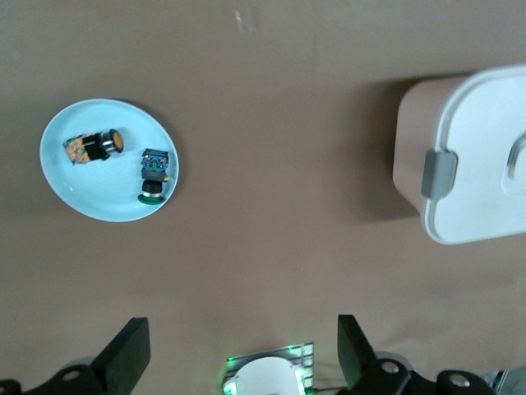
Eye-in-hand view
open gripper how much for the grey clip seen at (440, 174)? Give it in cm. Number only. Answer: 3.7
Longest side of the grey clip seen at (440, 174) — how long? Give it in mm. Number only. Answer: 64
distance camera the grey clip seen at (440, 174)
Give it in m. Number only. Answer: 0.392
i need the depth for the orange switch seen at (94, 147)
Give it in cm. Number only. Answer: 43.4
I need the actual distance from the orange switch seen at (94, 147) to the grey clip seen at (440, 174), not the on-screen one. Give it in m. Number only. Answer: 0.455
